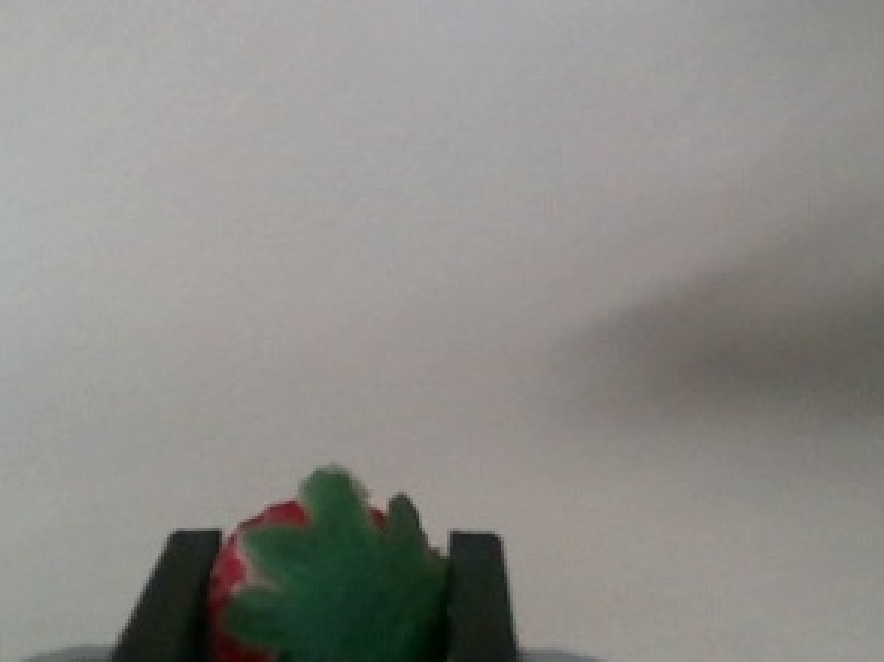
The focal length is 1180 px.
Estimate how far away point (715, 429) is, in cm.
22.8
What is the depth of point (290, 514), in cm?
14.5
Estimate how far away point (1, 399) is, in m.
0.300
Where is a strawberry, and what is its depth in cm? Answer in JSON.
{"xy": [326, 587], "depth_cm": 13.7}
